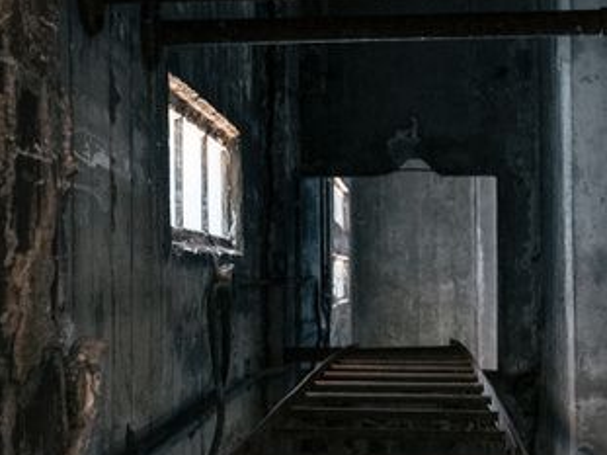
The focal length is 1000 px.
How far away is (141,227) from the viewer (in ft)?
12.3

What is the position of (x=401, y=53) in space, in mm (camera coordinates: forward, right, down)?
(8115, 807, -1427)

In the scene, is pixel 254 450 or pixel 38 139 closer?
pixel 38 139

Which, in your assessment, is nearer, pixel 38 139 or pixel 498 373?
pixel 38 139

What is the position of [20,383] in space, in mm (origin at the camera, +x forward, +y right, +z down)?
(2164, -581, 324)

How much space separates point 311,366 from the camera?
307 inches

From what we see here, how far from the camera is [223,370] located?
17.4ft

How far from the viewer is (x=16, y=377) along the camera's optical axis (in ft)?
7.02

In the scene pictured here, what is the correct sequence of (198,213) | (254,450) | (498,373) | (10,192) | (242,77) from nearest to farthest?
(10,192), (254,450), (198,213), (242,77), (498,373)

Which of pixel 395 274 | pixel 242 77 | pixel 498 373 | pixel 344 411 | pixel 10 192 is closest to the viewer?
pixel 10 192

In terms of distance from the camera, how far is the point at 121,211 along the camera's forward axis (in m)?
3.44

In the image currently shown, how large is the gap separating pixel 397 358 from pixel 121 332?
394 centimetres

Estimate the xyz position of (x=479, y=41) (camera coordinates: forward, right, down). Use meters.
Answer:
(7.90, 1.42, -1.50)

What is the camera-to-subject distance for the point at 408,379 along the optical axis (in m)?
5.45

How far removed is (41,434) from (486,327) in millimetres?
12727

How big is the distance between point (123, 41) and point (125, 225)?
2.08ft

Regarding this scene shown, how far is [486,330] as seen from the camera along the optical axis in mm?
14585

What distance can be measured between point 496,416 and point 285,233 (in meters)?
3.90

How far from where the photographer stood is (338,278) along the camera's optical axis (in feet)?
49.7

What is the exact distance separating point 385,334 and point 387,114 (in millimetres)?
8202

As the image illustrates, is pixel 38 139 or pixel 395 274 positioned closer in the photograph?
pixel 38 139

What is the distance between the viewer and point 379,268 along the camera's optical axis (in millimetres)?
16247

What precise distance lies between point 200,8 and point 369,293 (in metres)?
11.5
